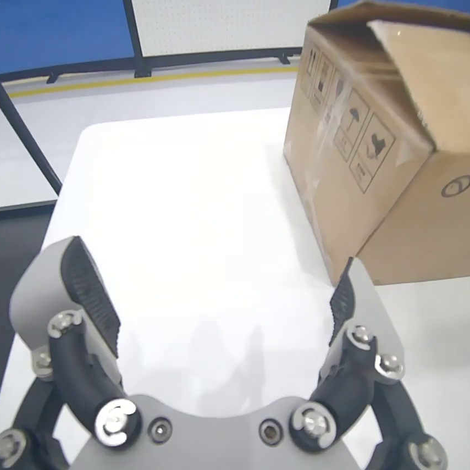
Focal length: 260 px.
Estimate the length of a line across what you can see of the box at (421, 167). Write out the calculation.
True span ≈ 25.2 cm
Edge pixels: (421, 7), (421, 280)
Span in the image = 280 - 7 = 273 px
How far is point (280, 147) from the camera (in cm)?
41.3
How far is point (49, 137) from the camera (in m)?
1.548
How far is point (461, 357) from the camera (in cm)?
22.8
